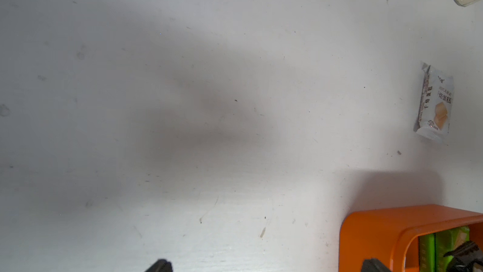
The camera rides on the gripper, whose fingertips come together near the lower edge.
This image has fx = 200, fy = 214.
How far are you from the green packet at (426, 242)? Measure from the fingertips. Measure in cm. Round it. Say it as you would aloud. Twenty-three centimetres
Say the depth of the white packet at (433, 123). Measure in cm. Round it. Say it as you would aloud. Twenty-five centimetres
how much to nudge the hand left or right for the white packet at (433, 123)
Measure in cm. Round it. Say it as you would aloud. Right: twenty centimetres
